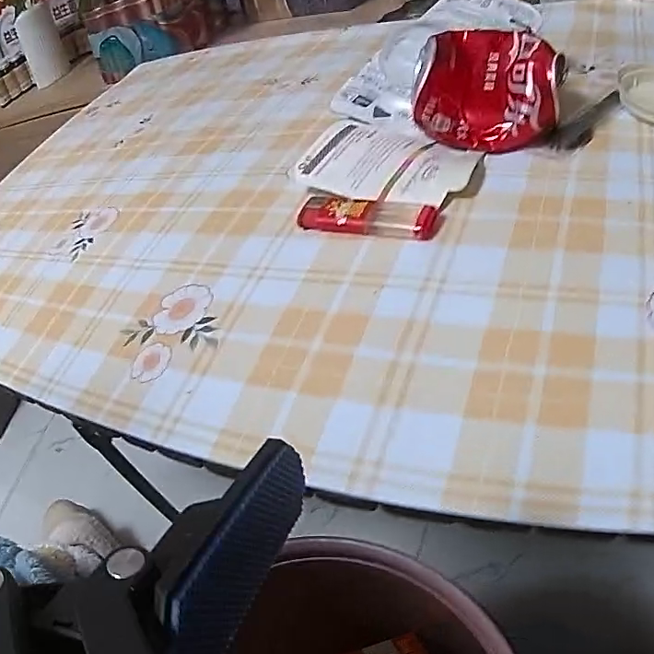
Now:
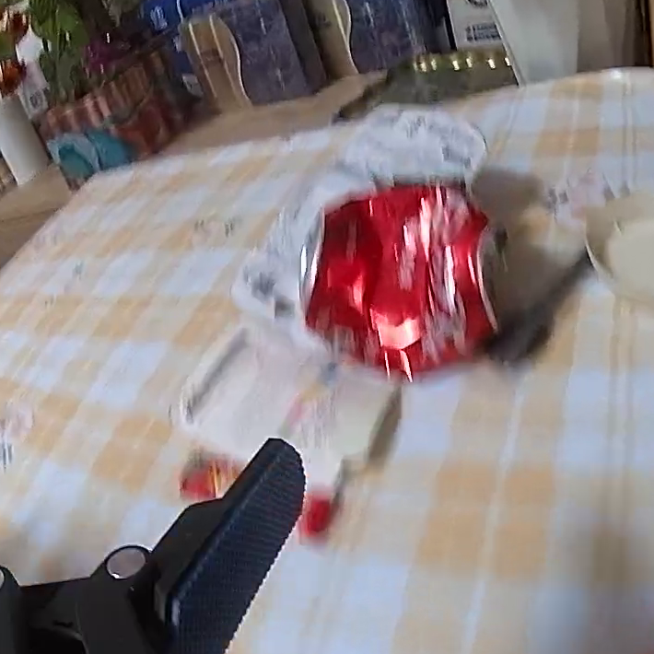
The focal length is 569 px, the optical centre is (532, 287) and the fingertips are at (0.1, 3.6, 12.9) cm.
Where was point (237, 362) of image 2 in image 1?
[349, 138]
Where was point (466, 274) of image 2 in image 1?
[543, 76]
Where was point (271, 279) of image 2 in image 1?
[368, 98]
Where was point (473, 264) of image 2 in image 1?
[548, 72]
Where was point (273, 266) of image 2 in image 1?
[369, 89]
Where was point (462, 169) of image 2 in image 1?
[527, 29]
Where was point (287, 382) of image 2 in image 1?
[396, 150]
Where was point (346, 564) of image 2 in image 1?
[452, 249]
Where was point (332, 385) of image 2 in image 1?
[432, 152]
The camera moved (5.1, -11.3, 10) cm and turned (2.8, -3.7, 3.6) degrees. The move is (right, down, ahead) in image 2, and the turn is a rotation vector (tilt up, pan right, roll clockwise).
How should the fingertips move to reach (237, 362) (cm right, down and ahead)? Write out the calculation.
In image 1: (349, 138)
Lens distortion: too large to triangulate
Depth by eye ~ 26.8 cm
Right of the camera ~ -15.5 cm
Down from the camera ~ 3.9 cm
Offset = (right, down, depth) - fingertips = (-15.5, 3.9, 26.8) - (0.1, 3.6, 12.9) = (-15.6, 0.3, 13.9) cm
Between the fingers? no
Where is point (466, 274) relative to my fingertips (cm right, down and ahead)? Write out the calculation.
In image 1: (543, 76)
Lens distortion: too large to triangulate
Depth by eye ~ 25.2 cm
Right of the camera = (x - centre x) * depth / focal length = (466 - 532) * 25.2 / 569 = -2.9 cm
Down from the camera = (y - centre y) * depth / focal length = (274 - 287) * 25.2 / 569 = -0.6 cm
Offset = (right, down, depth) - fingertips = (-2.9, -0.6, 25.2) - (0.1, 3.6, 12.9) = (-3.0, -4.2, 12.3) cm
Between the fingers? no
